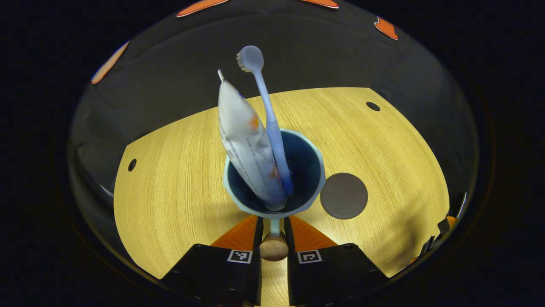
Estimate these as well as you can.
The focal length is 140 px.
(1) Can you tell how far the round dark brown coaster near <344, 195> is from the camera?
Solution: 9 in.
(2) If I'm looking through this camera, how far away is the spot at <238, 240>?
Solution: Its depth is about 3 in.
(3) Of the two, the spot at <219, 192> and the spot at <194, 99>, which is closest to the camera?
Solution: Looks like the spot at <219, 192>.
(4) Estimate how far from the lens the spot at <372, 117> is.
Solution: The depth is 14 in.
(5) How far is the spot at <334, 183> from where the picture was taken?
Solution: Depth: 9 in.
(6) What's the depth of the spot at <213, 223> in this frame?
Solution: I'd estimate 9 in.
(7) Determine the distance from the spot at <213, 223> to the round dark brown coaster near <344, 195>.
Solution: 10 in or so.
